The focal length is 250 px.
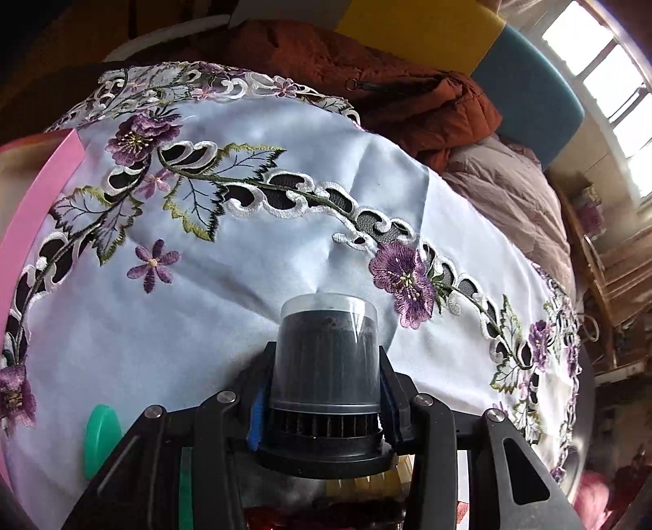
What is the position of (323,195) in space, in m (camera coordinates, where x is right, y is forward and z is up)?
(-0.001, 0.156, 0.058)

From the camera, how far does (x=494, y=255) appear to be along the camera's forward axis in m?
0.213

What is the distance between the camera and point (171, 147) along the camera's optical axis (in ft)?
0.439

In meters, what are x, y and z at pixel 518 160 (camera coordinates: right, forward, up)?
(0.424, 0.372, 0.273)

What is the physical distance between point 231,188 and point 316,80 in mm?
318

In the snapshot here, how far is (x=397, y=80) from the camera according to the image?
0.328m

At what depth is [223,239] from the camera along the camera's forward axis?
12.4cm

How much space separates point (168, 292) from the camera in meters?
0.104

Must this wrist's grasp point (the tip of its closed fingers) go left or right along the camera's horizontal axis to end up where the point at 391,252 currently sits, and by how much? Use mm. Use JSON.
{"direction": "right", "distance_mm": 43}

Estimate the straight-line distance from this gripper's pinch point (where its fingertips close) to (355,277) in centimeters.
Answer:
4.7

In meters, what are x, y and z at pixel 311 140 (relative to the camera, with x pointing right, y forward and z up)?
(-0.010, 0.176, 0.116)

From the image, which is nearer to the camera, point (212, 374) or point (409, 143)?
point (212, 374)

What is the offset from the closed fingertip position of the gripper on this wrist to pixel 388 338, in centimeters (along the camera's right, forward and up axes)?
(3.6, 0.9, 0.6)

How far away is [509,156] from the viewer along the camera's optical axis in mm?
369

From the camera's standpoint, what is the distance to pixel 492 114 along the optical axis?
0.350 metres

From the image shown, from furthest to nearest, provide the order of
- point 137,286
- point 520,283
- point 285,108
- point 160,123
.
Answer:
point 520,283
point 285,108
point 160,123
point 137,286

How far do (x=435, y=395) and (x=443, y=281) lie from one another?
3.21 inches

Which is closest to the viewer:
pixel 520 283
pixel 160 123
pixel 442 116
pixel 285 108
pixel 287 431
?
pixel 287 431

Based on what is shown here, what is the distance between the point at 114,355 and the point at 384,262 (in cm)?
16.2

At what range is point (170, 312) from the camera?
10.2cm

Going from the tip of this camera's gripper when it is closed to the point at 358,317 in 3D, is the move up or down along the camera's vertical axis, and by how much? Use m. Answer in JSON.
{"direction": "up", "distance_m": 0.024}

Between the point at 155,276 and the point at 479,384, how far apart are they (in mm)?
222

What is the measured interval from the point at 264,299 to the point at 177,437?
7.7cm

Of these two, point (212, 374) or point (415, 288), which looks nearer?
point (212, 374)

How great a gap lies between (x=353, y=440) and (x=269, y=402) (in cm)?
3.4

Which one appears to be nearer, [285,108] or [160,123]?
[160,123]

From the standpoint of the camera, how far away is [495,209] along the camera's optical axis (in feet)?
1.017
